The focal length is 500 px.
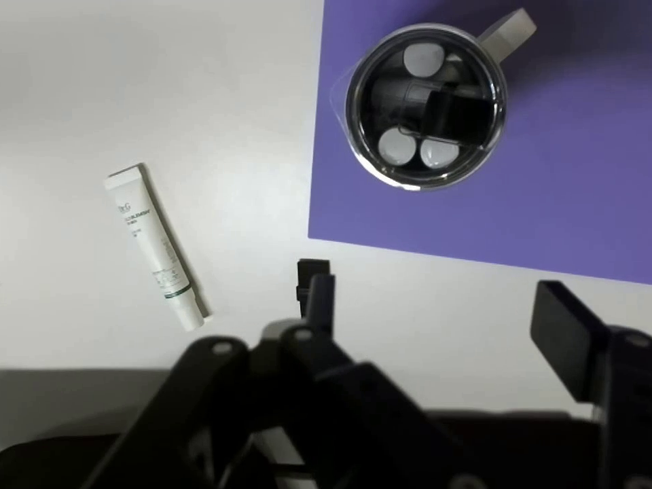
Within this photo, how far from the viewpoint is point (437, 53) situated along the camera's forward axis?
25.5 cm

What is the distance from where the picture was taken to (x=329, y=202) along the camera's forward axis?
389mm

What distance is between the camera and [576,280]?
15.00 inches

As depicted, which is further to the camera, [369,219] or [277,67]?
[369,219]

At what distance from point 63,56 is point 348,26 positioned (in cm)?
21.7

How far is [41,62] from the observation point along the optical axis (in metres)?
0.39

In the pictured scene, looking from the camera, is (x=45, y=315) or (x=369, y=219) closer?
(x=369, y=219)

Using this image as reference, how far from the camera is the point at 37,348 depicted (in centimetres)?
49.2

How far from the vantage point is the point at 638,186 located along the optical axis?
34.8 centimetres

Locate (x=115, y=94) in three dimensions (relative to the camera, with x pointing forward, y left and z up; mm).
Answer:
(388, 161, 115)

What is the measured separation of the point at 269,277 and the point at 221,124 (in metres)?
0.13

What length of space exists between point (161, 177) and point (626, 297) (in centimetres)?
38.0

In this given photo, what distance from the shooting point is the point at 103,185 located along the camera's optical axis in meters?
0.42

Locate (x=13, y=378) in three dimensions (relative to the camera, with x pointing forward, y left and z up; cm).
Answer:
(51.2, 31.3, -13.5)

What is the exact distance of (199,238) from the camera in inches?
16.56

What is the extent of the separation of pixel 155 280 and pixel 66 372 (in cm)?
15.1

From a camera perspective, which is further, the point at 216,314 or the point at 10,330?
the point at 10,330

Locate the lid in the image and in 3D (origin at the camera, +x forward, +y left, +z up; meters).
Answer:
(407, 112), at (0.268, -0.044, 0.071)
